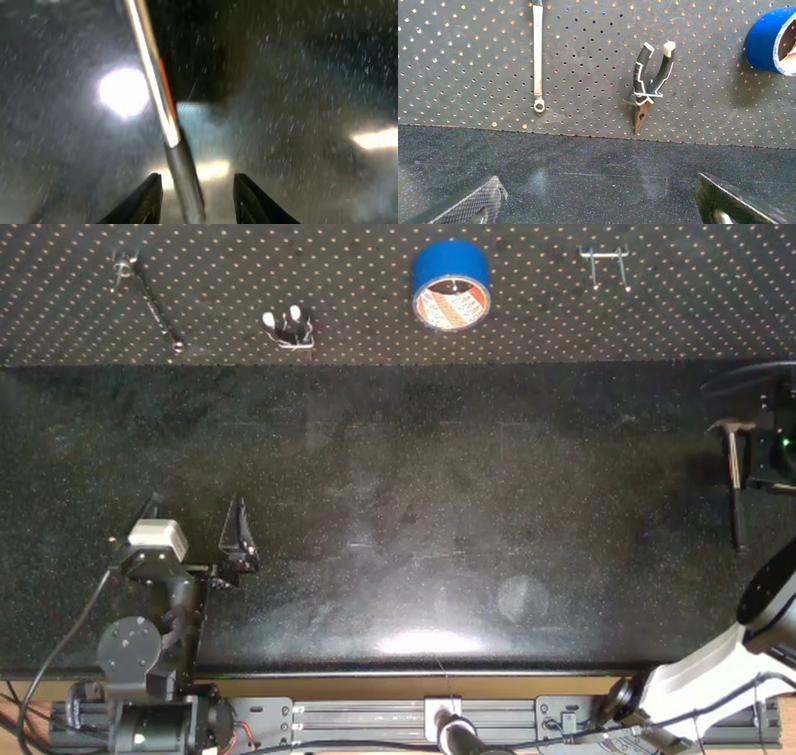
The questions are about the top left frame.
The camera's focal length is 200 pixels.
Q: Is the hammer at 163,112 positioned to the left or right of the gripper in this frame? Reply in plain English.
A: In this image, the hammer at 163,112 sits on the gripper's left.
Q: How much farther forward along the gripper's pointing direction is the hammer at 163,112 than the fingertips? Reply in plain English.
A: The along-axis distance from the fingertips to the hammer at 163,112 works out to 0.03 m.
